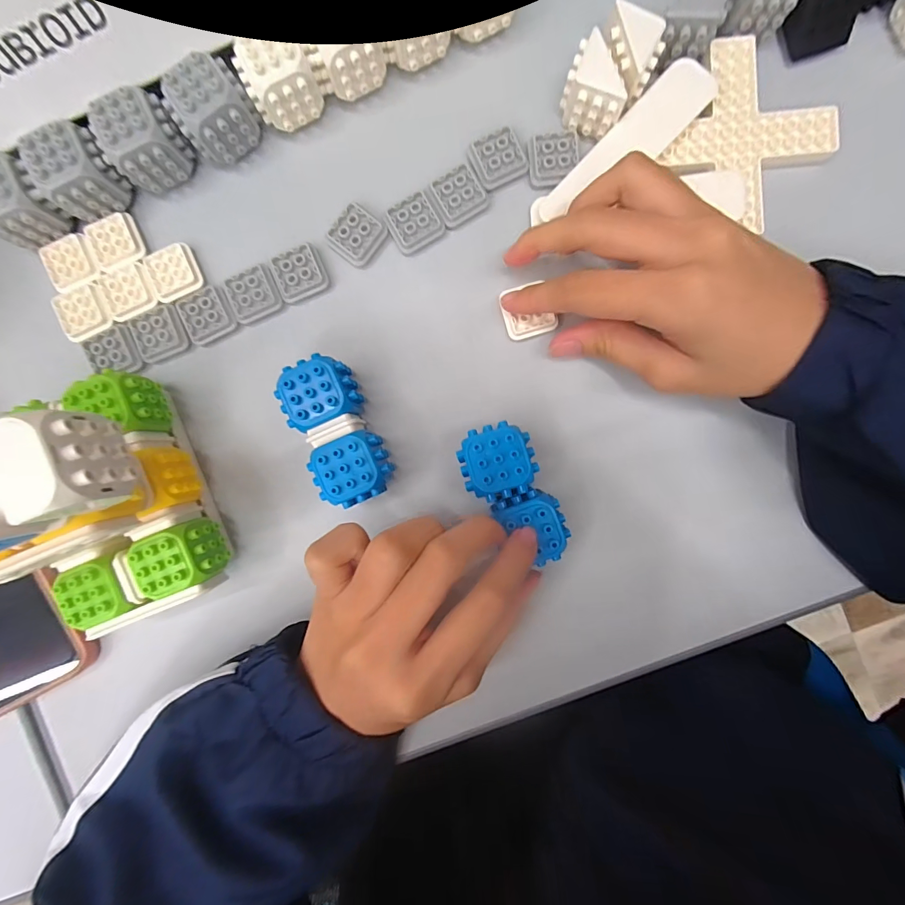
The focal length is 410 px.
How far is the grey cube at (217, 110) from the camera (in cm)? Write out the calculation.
Opposite edges: (179, 62), (245, 157)
Actual size ≈ 6.0 cm
Apparent size = √((245 − 179)² + (157 − 62)²) = 116 px
Depth = focal length × actual size ÷ apparent size = 410 × 6.0 ÷ 116 = 21.2 cm
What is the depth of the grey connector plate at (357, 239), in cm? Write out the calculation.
Opposite edges: (374, 215), (341, 257)
Actual size ≈ 2.9 cm
Apparent size = √((374 − 341)² + (257 − 215)²) = 53 px
Depth = focal length × actual size ÷ apparent size = 410 × 2.9 ÷ 53 = 22.4 cm
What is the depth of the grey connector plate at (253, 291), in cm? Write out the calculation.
Opposite edges: (242, 272), (263, 319)
Actual size ≈ 2.9 cm
Apparent size = √((263 − 242)² + (319 − 272)²) = 51 px
Depth = focal length × actual size ÷ apparent size = 410 × 2.9 ÷ 51 = 23.3 cm
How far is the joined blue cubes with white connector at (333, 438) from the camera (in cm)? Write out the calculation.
Opposite edges: (303, 360), (366, 501)
Actual size ≈ 8.1 cm
Apparent size = √((366 − 303)² + (501 − 360)²) = 154 px
Depth = focal length × actual size ÷ apparent size = 410 × 8.1 ÷ 154 = 21.6 cm
